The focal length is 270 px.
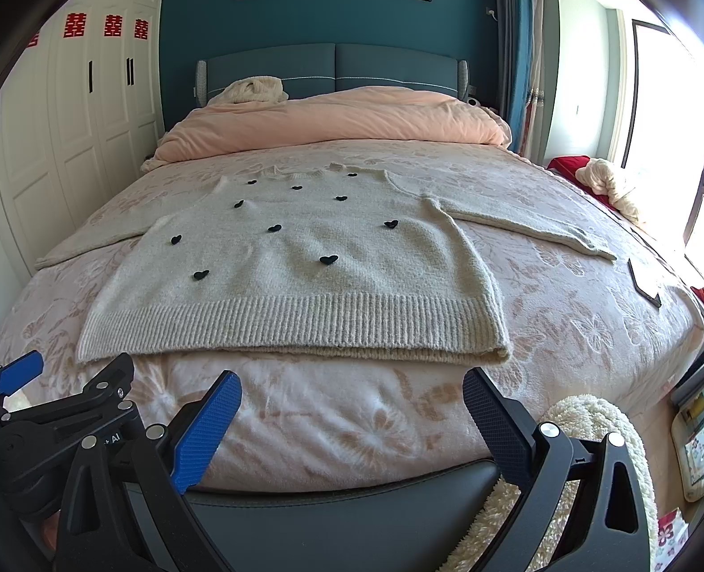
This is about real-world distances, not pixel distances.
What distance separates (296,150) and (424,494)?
996mm

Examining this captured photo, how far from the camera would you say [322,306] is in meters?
0.25

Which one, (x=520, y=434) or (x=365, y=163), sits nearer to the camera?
(x=520, y=434)

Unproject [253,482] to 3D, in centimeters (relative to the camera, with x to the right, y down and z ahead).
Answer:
(-7.3, 14.3, 15.6)

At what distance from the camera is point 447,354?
213mm

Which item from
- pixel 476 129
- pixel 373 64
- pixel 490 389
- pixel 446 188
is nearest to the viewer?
pixel 490 389

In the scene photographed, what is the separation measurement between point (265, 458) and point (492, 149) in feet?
5.01

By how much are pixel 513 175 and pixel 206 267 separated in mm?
956

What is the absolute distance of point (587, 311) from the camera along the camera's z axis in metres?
0.26

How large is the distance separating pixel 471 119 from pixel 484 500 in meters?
1.61

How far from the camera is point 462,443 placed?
0.570 feet

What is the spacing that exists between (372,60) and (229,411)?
211.5cm

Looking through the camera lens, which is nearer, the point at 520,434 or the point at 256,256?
the point at 520,434

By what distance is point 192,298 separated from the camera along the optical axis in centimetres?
25.7

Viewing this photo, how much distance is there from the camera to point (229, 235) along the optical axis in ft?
1.19

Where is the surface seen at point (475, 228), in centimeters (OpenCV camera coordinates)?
(20.1, -9.4, 41.2)

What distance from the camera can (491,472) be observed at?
0.533ft

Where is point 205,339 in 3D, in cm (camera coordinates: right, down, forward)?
(-12.8, 4.6, 21.5)

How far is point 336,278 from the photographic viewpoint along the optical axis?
0.28 meters

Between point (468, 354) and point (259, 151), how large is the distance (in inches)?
39.20

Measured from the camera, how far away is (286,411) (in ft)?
0.60

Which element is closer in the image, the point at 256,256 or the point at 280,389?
the point at 280,389

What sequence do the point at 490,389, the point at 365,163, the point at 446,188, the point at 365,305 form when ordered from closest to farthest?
the point at 490,389, the point at 365,305, the point at 446,188, the point at 365,163
